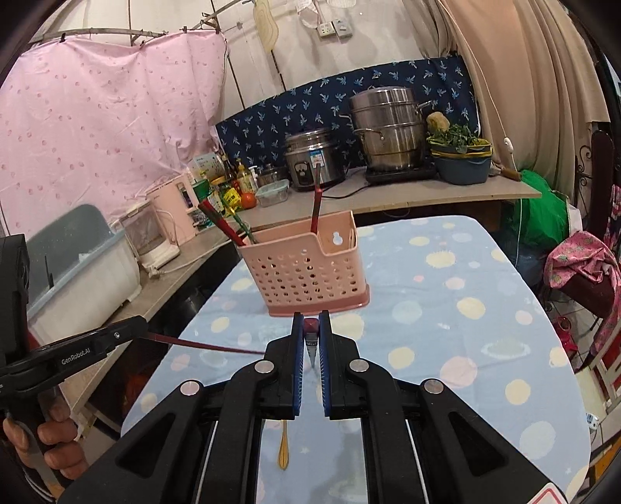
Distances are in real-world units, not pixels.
Measured point to point, pixel [107, 261] and pixel [320, 227] are 20.4 inches apart.
Pixel [267, 190] appears at a camera distance of 38.7 inches.
The photo places pixel [221, 67] at a depth of 40.6 inches.
Of pixel [488, 194] and pixel [146, 314], the one nearer the lens is pixel [146, 314].
Comparing pixel [133, 164] and pixel [320, 227], the more distant object is pixel [133, 164].
Pixel [146, 314] and pixel [488, 194] are 37.9 inches apart.
The real-world distance between pixel [221, 67] and pixel [133, 164] is approximately 33.9 inches.
Pixel [107, 261] is at a depth of 16.9 inches.
